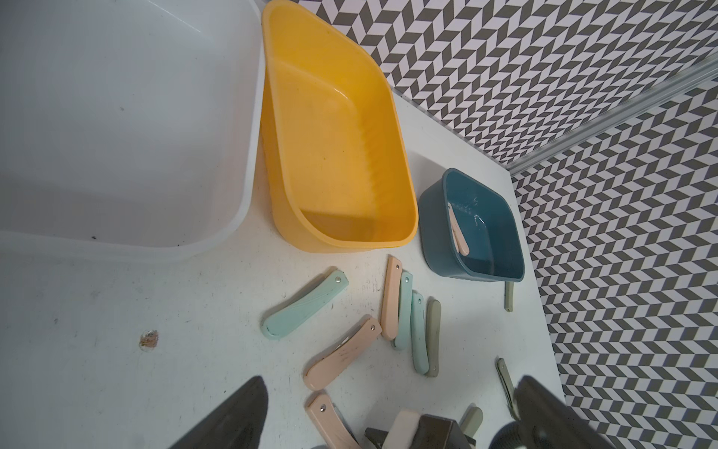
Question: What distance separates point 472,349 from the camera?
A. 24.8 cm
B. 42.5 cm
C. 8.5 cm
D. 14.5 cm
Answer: B. 42.5 cm

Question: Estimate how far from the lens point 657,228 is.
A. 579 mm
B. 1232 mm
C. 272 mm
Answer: A. 579 mm

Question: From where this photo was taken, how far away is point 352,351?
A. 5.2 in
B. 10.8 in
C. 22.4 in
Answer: B. 10.8 in

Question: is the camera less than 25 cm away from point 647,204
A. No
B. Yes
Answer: A. No

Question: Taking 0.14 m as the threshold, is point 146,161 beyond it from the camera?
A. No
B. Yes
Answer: B. Yes

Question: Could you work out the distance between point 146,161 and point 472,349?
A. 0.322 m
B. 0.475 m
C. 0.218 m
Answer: B. 0.475 m

